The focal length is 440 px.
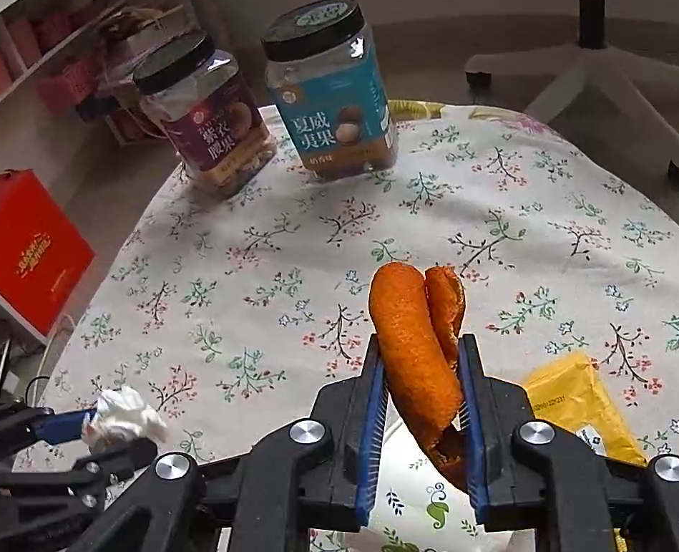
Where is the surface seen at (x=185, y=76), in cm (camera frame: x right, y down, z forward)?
(-15.7, -18.6, 37.9)

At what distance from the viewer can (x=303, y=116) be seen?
38.1 centimetres

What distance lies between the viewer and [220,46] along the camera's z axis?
1.229 meters

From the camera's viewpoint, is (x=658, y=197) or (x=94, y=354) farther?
(x=658, y=197)

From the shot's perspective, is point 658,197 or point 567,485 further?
point 658,197

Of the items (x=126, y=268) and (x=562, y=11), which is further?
(x=562, y=11)

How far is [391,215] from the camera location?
0.382 metres

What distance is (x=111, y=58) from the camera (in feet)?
3.392

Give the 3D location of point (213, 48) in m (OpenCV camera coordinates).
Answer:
(-0.137, -0.224, 0.394)

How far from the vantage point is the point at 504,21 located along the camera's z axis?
100.8 cm

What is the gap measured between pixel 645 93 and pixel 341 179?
0.813 m

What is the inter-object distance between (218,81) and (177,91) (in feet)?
0.147

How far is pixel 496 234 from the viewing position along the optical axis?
1.083ft

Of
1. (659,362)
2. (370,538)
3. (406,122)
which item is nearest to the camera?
(370,538)

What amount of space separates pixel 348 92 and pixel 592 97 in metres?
0.730

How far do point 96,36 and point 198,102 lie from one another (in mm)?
1023

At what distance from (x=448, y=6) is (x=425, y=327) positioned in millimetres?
1230

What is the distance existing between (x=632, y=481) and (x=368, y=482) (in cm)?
4.9

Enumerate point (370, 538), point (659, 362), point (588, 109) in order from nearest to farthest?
point (370, 538) < point (659, 362) < point (588, 109)

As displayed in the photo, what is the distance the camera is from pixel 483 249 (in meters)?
0.330

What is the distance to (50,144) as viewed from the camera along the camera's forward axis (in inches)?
46.15

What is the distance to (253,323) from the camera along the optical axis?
358 millimetres

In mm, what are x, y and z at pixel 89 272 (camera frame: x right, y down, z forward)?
(-629, 4, 974)
